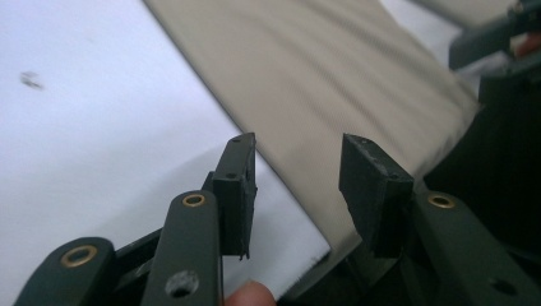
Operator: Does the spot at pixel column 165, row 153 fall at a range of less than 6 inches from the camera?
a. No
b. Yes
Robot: b
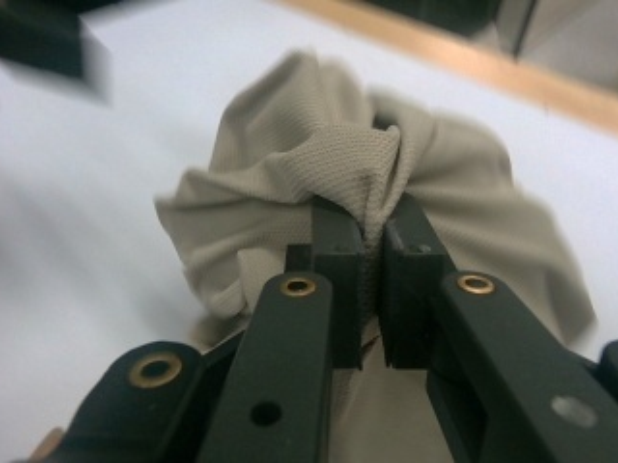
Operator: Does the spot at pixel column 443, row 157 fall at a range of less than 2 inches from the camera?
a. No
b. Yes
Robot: a
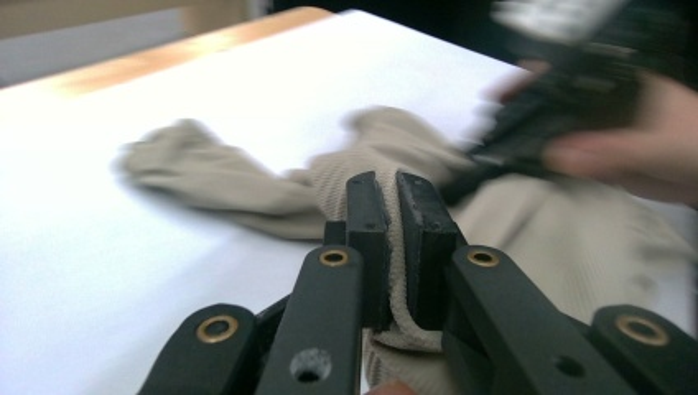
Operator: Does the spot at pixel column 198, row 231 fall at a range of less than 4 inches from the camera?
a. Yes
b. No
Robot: b
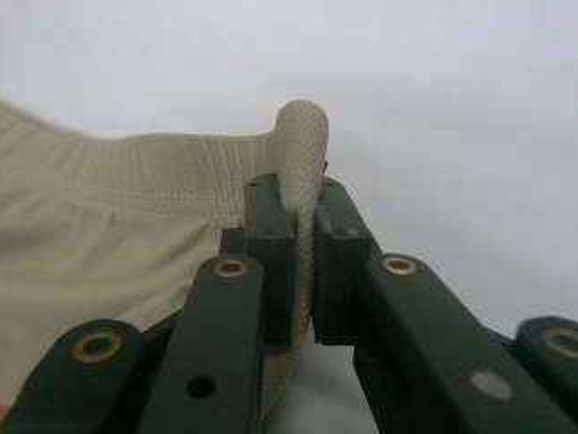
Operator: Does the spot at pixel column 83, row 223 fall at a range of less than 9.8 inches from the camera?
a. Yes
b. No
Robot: a
